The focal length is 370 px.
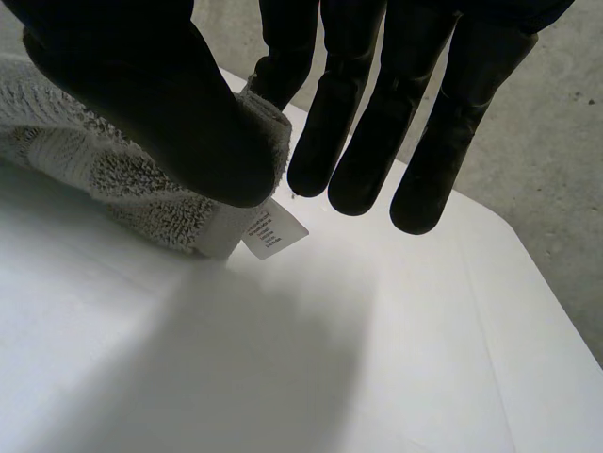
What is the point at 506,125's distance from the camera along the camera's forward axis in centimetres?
58.6

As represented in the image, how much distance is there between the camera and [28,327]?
133 millimetres

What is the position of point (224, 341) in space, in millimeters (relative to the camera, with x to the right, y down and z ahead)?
(-33, 52, 164)

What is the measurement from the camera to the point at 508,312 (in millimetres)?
319

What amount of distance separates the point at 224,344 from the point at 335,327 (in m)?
0.067

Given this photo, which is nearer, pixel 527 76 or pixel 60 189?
pixel 60 189

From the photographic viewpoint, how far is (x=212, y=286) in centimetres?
18.9

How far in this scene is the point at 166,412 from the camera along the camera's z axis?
0.128 meters

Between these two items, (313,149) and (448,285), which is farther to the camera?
(448,285)

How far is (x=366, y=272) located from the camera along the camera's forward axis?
10.43 inches

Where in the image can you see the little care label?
(273, 231)

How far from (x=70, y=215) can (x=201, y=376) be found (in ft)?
0.360

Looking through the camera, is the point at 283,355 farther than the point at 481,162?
No

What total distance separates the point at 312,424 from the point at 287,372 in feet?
0.079

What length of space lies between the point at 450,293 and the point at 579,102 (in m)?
0.455

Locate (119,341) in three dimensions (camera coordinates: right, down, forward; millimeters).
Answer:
(-69, 46, 143)

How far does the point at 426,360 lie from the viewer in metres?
0.215

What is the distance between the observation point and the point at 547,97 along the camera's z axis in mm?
557
